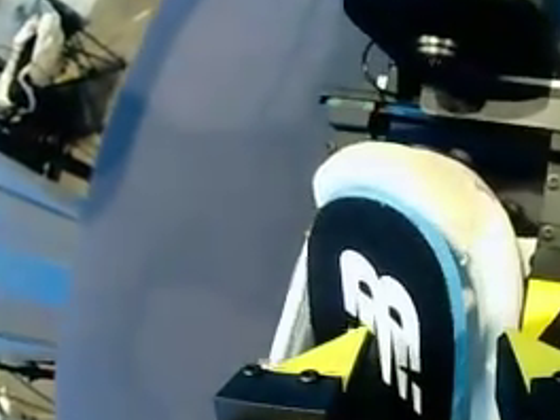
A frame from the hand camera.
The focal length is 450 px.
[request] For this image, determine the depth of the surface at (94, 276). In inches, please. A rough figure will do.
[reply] 15
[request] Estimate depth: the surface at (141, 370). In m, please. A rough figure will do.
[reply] 0.33
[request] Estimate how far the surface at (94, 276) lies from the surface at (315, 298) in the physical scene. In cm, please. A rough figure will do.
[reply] 32
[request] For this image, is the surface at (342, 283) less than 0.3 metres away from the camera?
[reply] Yes.
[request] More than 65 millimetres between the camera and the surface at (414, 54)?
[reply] Yes.
